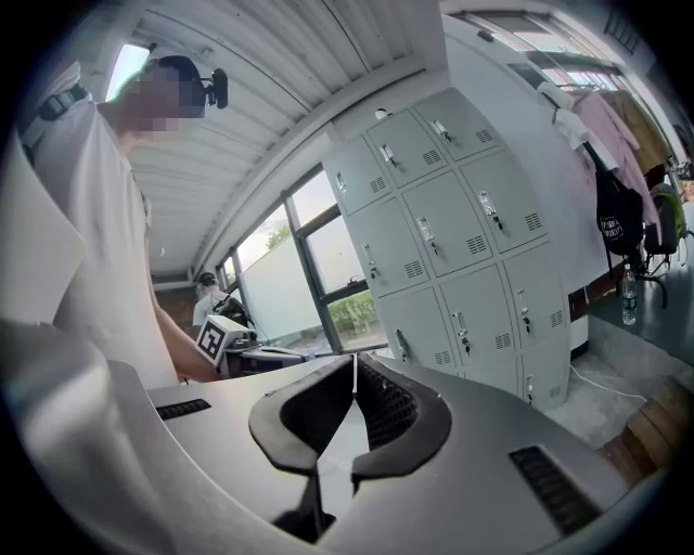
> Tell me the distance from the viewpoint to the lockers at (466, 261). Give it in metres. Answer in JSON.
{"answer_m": 0.591}
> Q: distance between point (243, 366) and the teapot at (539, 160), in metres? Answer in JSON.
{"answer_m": null}
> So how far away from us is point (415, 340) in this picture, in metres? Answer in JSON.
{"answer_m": 0.717}
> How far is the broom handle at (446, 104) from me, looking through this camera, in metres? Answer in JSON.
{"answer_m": null}
